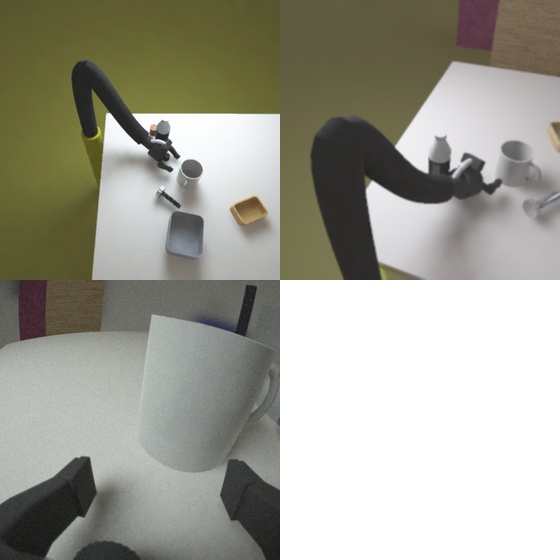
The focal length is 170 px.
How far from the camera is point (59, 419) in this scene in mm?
151

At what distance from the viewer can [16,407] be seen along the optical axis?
0.160 m

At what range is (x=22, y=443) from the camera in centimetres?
12.0

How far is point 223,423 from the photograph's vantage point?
87mm

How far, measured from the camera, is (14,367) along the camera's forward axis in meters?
0.265

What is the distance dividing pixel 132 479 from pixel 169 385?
0.216ft

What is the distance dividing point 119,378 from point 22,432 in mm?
153

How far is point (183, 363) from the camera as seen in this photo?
7.6cm

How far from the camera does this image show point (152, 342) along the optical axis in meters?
0.090

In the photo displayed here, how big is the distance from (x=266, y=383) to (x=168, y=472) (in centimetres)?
21.6

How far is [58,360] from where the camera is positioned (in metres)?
0.293

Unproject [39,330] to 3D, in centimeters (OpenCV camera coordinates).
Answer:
(-140.1, -121.7, 176.7)

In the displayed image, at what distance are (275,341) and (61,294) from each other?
1679mm

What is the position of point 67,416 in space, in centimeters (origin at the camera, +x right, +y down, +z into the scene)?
(-7.3, -0.4, 15.6)

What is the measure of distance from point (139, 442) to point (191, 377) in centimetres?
7.7

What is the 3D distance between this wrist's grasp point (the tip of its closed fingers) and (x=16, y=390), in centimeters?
22.8

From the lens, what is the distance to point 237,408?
0.267 ft

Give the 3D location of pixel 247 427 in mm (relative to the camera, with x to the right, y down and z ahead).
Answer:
(128, 9, 170)

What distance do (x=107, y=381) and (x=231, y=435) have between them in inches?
7.03
